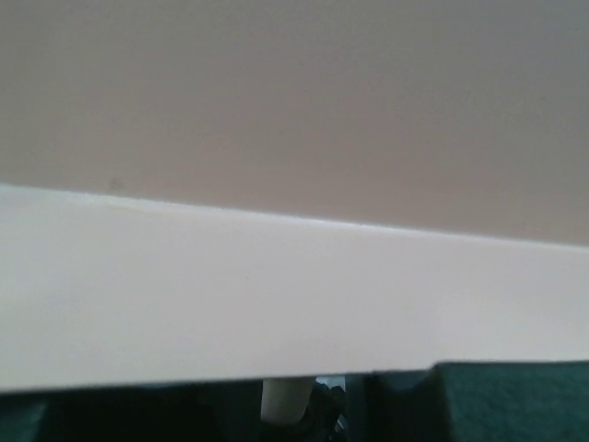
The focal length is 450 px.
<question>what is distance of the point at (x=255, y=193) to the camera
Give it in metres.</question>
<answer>It's 0.081 m away.</answer>
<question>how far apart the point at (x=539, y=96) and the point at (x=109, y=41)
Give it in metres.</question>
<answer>I get 0.082 m.</answer>
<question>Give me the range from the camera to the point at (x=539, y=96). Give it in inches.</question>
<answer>It's about 3.6 in away.</answer>
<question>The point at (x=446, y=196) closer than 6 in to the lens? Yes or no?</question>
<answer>Yes</answer>
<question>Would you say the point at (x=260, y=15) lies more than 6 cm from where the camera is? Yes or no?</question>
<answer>Yes</answer>
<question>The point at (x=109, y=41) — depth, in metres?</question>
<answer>Approximately 0.072 m.</answer>
